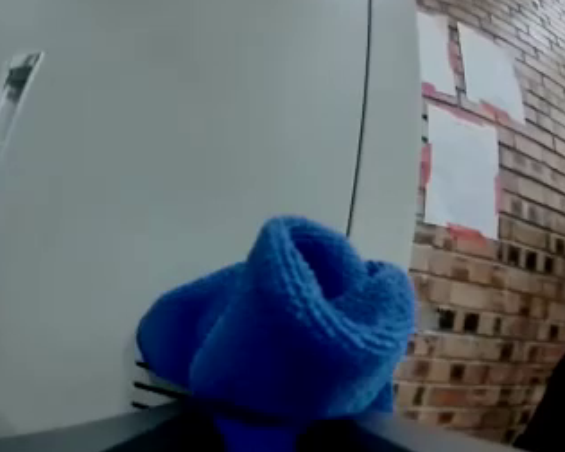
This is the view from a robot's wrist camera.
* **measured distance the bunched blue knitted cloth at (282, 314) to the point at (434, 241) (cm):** 61.0
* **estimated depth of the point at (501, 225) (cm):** 57.9
